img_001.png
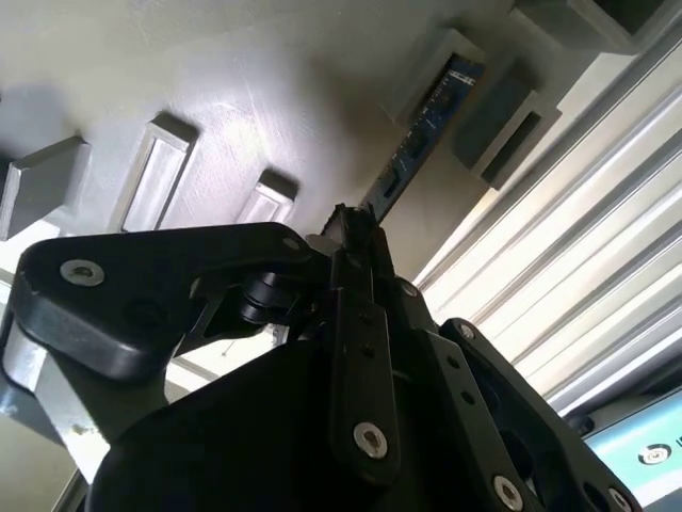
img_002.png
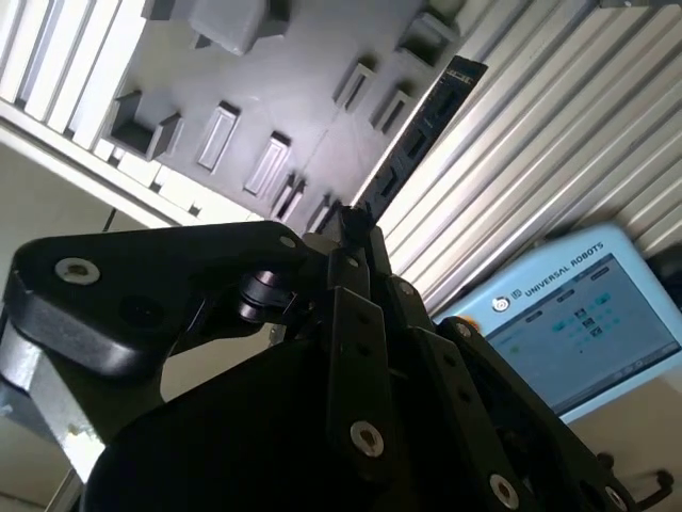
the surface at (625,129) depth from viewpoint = 357 mm
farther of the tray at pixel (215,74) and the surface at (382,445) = the tray at pixel (215,74)
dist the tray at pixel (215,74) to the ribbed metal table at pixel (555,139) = 288 mm
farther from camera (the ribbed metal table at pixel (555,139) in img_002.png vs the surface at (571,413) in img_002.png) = the surface at (571,413) in img_002.png
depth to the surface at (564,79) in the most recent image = 337 mm
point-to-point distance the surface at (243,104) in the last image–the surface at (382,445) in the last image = 324 mm
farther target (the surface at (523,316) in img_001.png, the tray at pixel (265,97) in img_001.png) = the surface at (523,316) in img_001.png
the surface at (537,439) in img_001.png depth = 88 mm
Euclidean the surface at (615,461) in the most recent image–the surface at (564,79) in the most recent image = 2216 mm
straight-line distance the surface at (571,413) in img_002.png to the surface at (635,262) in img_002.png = 201 mm
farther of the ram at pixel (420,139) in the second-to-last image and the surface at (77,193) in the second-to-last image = the surface at (77,193) in the second-to-last image
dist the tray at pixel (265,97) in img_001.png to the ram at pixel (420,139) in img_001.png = 67 mm
